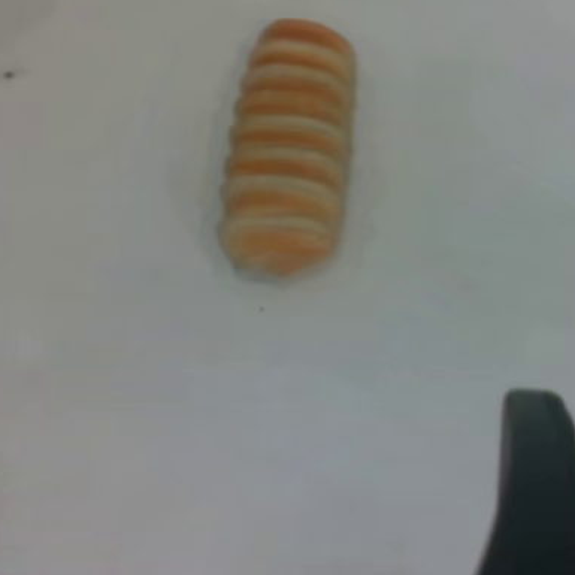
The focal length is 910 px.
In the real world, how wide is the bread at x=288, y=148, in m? 0.062 m
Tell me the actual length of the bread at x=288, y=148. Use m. 0.142 m
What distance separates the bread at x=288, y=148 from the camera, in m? 0.455 m
